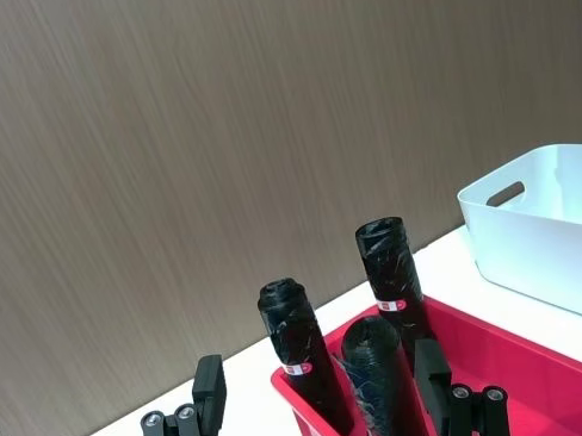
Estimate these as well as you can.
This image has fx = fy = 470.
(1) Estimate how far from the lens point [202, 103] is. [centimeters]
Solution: About 53.2 cm
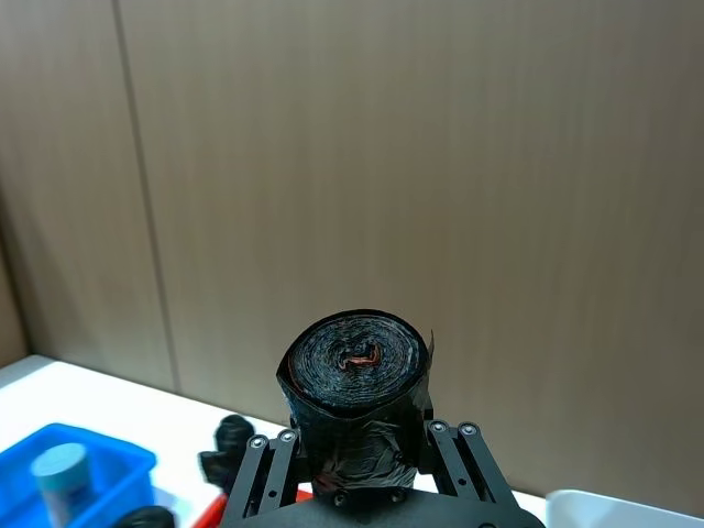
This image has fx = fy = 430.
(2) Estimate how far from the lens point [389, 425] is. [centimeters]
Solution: About 11.8 cm
